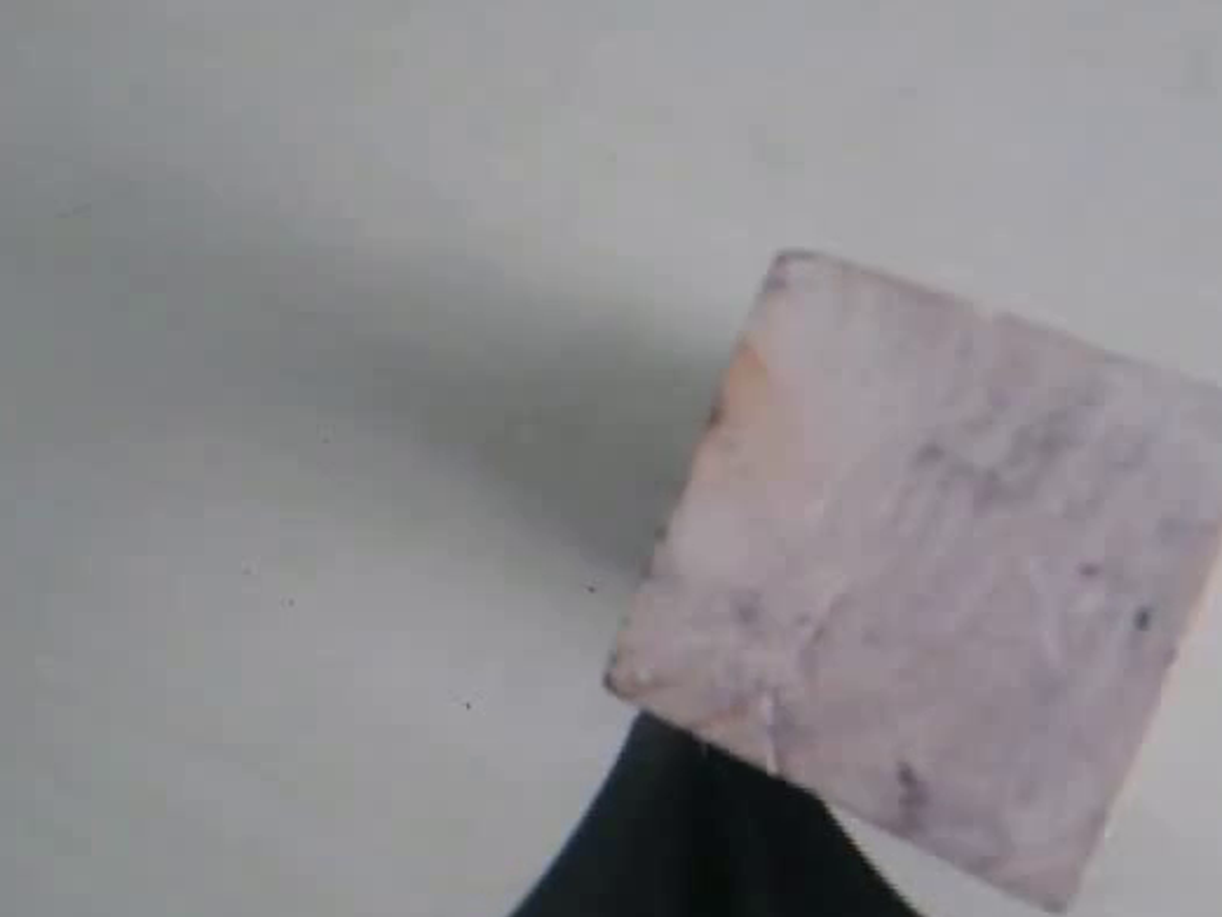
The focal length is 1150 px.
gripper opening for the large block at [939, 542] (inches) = 1.5
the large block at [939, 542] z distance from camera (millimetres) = 86
